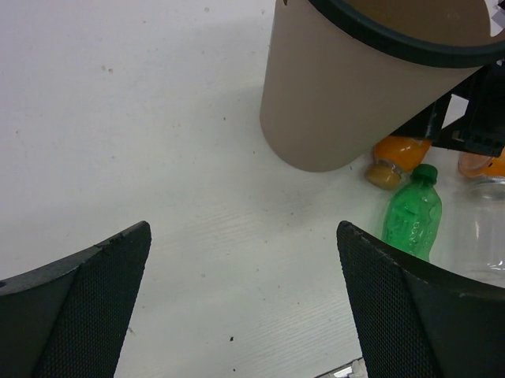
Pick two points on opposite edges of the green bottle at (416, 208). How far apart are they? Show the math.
Actual span ≈ 6.1 cm
Edges: (391, 201), (440, 216)
Span in pixels = sqrt((440 - 391)^2 + (216 - 201)^2) = 51 px
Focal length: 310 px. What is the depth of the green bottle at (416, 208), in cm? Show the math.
Distance = focal length * actual span / span in pixels = 310 * 6.1 / 51 = 37.1 cm
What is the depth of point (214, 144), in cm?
41.4
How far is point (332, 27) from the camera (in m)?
0.192
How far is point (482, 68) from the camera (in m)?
0.307
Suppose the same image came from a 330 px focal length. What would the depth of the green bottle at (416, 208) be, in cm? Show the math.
Distance = focal length * actual span / span in pixels = 330 * 6.1 / 51 = 39.5 cm
